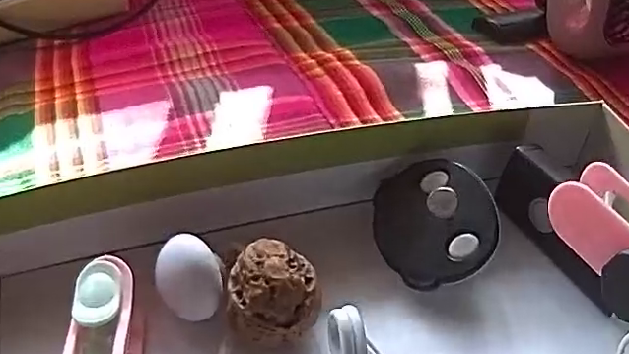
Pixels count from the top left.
With x set to the round black fob's center column, would img[:, :x] contain the pink clip's center?
1) no
2) yes
-> 2
To tow the pink clip over to the round black fob, which way should the robot drag it, right or left?
1) left
2) right
-> 2
If the power strip and the pink clip were slid sideways until both sat on one line of sight from the camera, which would be hidden behind the other, the power strip or the pink clip?
1) the pink clip
2) the power strip
-> 2
If the power strip were slid sideways to the nearer side edge of the photo, which edge would it reach, right or left?
1) right
2) left
-> 2
Is the power strip most distant from the right or left edge of the photo?
1) right
2) left
-> 1
Would it be correct to say the power strip sits farther from the lens than the pink clip?
1) yes
2) no
-> 1
